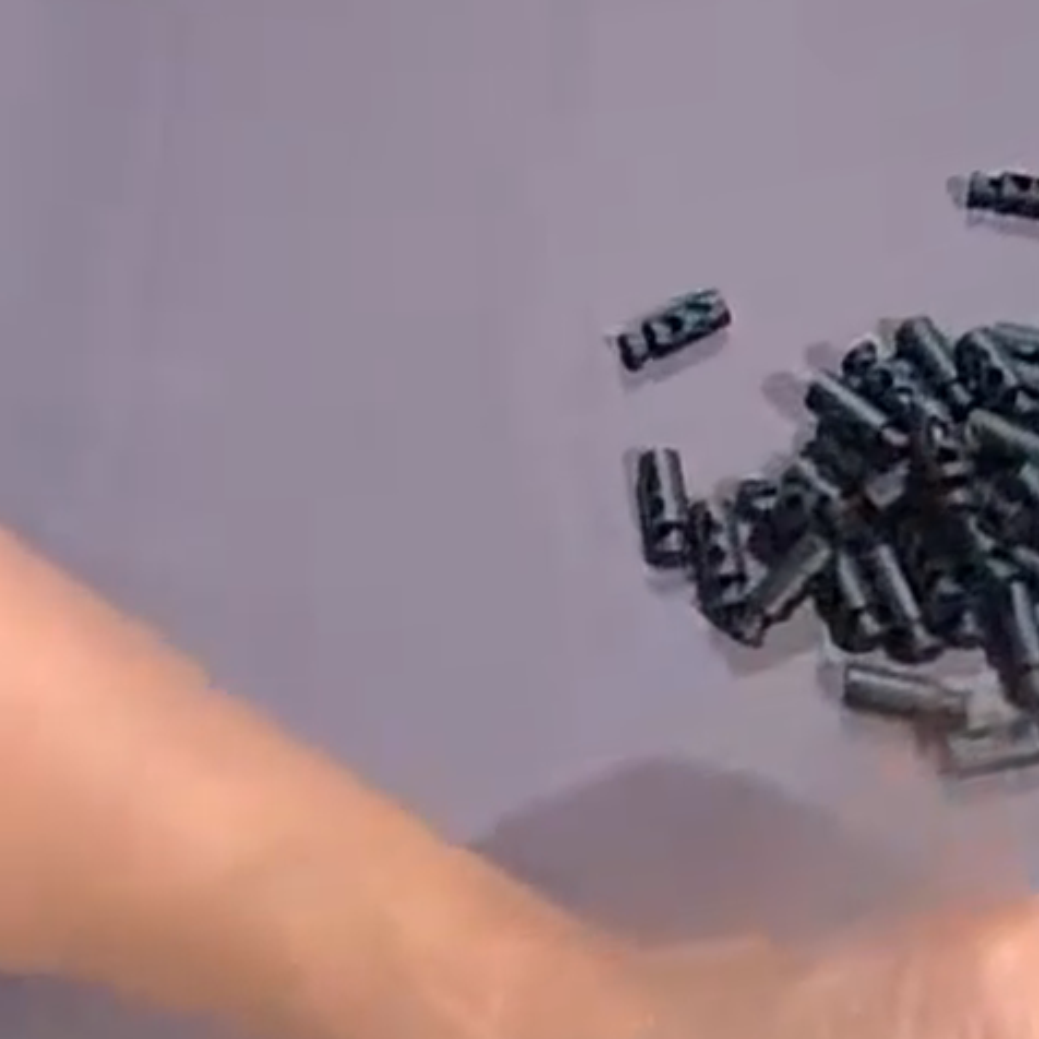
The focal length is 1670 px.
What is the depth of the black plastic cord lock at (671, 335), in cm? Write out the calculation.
Edge pixels: (617, 355), (725, 300)
Physical span ≈ 2.6 cm
Span in the image = √((725 − 617)² + (355 − 300)²) = 121 px
Distance from the camera = focal length × physical span / span in the image = 1670 × 2.6 / 121 = 35.9 cm
